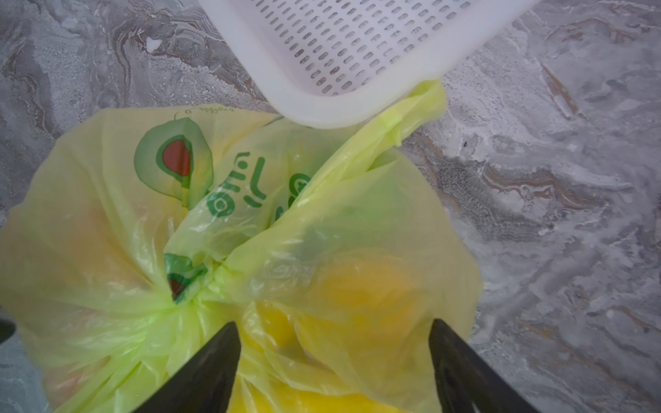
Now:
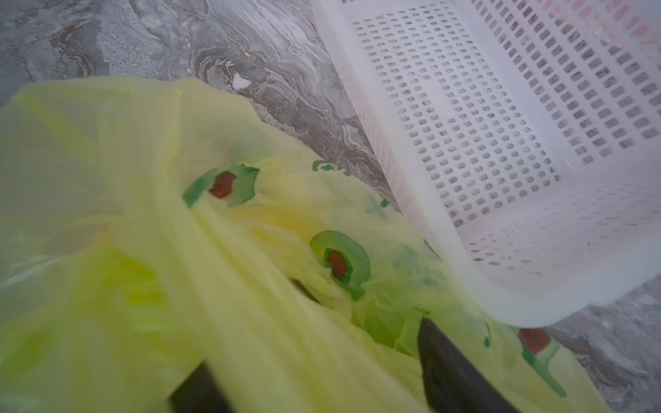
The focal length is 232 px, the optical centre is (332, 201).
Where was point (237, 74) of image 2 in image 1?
[148, 38]
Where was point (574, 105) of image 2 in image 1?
out of view
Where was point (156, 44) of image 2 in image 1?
[78, 40]
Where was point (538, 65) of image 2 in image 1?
out of view
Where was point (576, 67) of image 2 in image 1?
out of view
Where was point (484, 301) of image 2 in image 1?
[304, 109]
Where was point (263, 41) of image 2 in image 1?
out of view
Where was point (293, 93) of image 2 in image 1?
[200, 34]
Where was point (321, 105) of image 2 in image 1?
hidden
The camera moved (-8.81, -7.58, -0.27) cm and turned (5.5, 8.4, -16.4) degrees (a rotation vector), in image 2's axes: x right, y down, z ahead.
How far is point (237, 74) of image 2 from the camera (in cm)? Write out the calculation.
Match in image 1: (148, 38)
Lens distortion: small, but non-square pixels can throw off triangulation
Depth by eye: about 25.5 cm
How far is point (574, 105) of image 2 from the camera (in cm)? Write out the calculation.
Match in image 1: out of view, so can't triangulate
Depth by eye: about 23.4 cm
